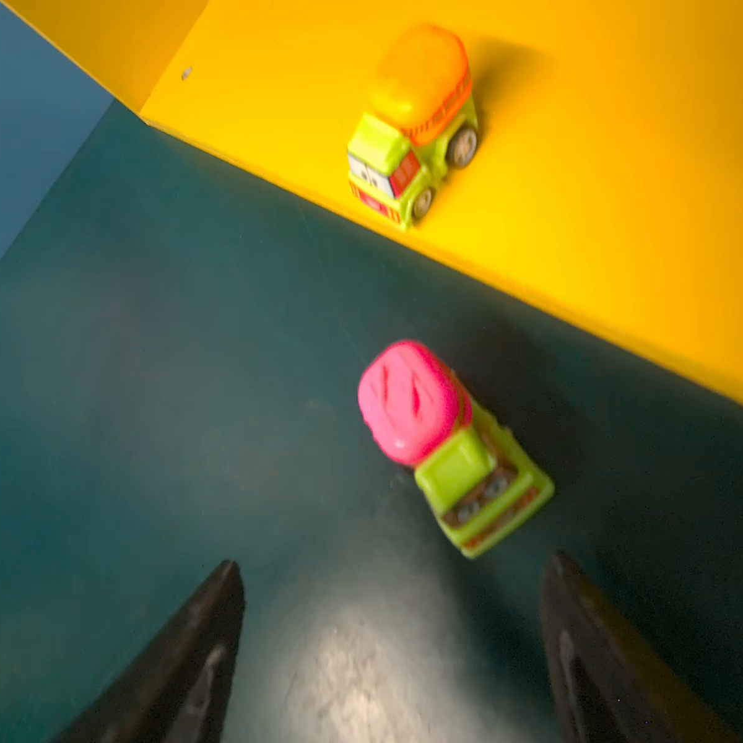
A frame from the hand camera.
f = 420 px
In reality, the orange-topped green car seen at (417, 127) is 4 cm wide.
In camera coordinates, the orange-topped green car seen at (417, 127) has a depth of 13 cm.
